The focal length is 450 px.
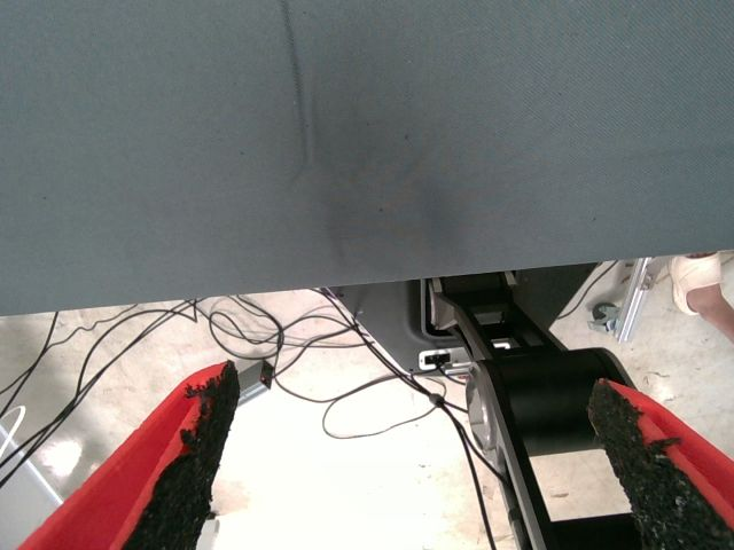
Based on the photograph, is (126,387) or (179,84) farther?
(126,387)

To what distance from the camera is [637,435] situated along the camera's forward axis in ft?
0.266

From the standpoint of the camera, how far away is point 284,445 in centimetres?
162.8

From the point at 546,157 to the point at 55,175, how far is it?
0.758 feet

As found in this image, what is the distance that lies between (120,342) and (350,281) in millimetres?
1273

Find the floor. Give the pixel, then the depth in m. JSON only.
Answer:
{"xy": [344, 460], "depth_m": 1.696}

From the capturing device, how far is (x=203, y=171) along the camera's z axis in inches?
8.14

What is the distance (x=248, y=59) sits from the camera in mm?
183

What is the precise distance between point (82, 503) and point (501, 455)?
489 mm

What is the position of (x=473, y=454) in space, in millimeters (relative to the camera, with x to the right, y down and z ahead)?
(154, 273, 693)

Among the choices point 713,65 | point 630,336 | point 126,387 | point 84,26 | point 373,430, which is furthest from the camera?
point 373,430

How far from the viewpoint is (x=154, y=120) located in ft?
0.634

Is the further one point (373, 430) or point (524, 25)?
point (373, 430)

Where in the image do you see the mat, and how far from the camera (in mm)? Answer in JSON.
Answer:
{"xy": [368, 139], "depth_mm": 204}

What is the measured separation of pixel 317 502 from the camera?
183.7 cm

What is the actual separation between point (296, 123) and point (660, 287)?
1.449m

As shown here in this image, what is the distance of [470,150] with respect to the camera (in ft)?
0.691

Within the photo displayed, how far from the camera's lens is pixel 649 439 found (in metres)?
0.078

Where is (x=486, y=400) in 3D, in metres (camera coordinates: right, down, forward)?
(0.130, 0.140, 0.517)
